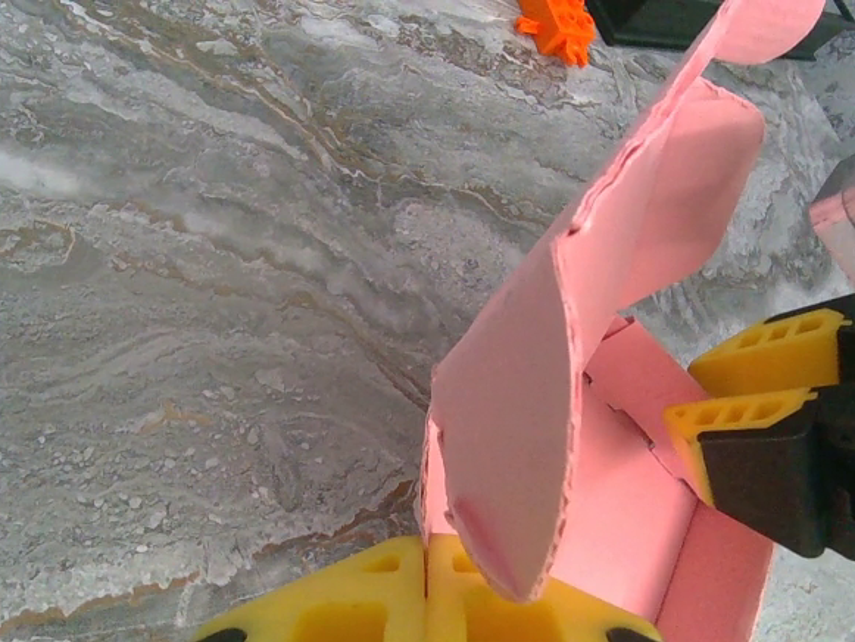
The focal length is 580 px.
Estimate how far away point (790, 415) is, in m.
0.18
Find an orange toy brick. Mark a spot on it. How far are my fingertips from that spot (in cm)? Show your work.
Where the fingertips would meet: at (423, 571), depth ≈ 9.3 cm
Orange toy brick: at (559, 25), depth ≈ 33.6 cm
Forward = object depth - fingertip depth = 33.6 - 9.3 = 24.3 cm
Right of the fingertips ≈ 8.4 cm
Down from the fingertips ≈ -22.8 cm
Straight-line distance = √(forward² + right² + down²) = √(24.3² + 8.4² + (-22.8)²) = 34.4 cm
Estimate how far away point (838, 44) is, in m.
0.58
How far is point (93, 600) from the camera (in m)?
0.16
